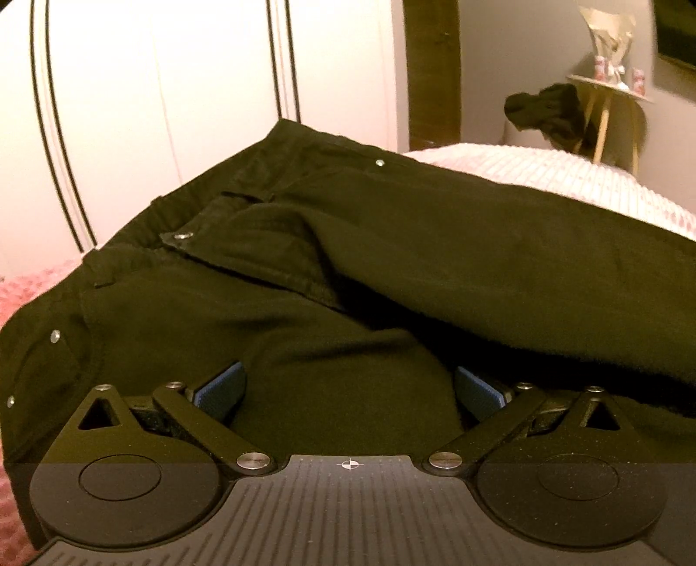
1. What distance separates the spot at (543, 320) from the spot at (416, 283) (cm)? A rough figure will do. Format: JSON
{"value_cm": 6}
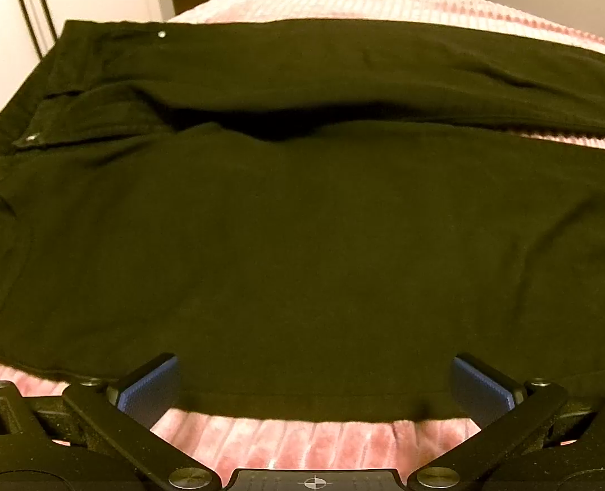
2. What distance separates the spot at (301, 83) from the spot at (84, 440) (cm)? A rough figure will do. Format: JSON
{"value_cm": 33}
